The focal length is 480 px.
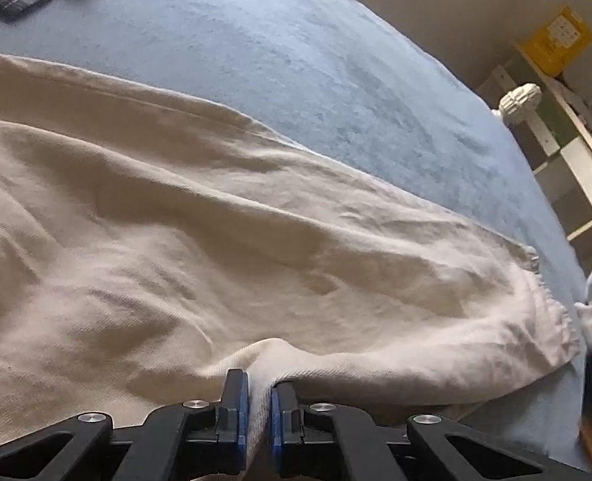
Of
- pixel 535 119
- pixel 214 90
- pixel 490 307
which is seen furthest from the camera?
pixel 535 119

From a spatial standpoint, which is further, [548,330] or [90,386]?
[548,330]

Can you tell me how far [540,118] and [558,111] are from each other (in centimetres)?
7.4

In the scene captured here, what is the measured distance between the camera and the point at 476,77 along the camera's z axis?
1.760 m

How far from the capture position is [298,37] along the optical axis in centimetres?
50.3

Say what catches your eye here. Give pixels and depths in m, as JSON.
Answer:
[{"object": "beige trousers", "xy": [105, 249], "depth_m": 0.190}, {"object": "grey-blue bed", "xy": [271, 19], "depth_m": 0.485}]

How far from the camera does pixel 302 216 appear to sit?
0.869 ft

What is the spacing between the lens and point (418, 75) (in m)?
0.765

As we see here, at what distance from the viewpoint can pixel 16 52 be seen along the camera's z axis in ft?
0.756

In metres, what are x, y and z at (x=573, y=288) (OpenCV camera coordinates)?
(0.489, 0.074, 0.740)

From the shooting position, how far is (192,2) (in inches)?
15.62

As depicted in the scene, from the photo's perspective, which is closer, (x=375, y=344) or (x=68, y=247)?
(x=68, y=247)

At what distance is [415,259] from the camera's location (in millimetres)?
332

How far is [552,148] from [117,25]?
1545 millimetres

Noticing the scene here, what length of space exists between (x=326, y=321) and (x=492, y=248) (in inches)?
12.80

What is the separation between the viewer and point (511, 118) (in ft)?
3.915

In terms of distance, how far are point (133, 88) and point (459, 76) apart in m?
1.757

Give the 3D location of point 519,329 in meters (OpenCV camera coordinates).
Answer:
(0.206, 0.077, 0.402)
